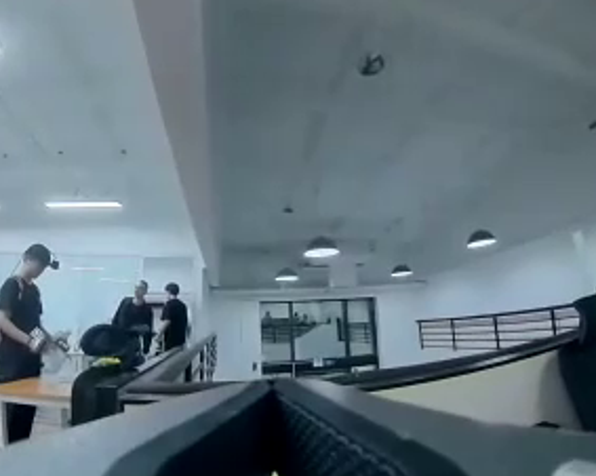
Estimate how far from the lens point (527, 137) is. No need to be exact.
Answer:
Its depth is about 14 ft.
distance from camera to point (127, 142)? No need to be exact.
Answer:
Roughly 13 ft.
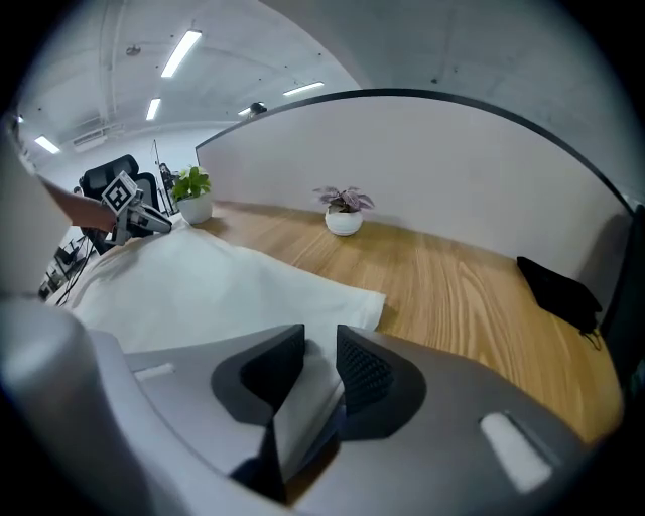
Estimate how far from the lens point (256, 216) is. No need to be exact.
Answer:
Its depth is about 1 ft.
